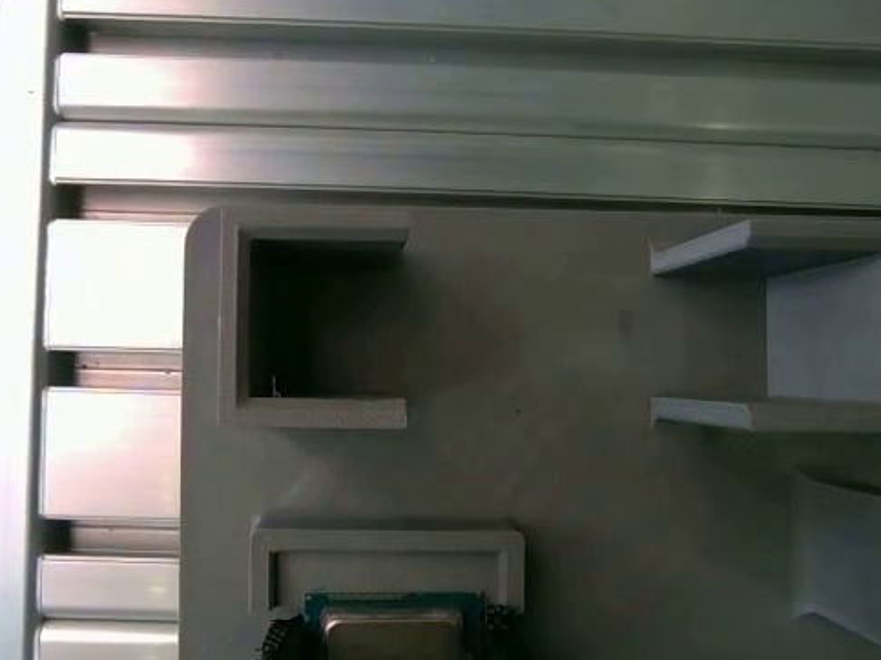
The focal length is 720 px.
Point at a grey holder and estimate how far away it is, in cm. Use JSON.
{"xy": [845, 283], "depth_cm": 14.2}
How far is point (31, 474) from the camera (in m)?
0.170
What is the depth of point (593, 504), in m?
0.165
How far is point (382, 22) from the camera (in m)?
0.173
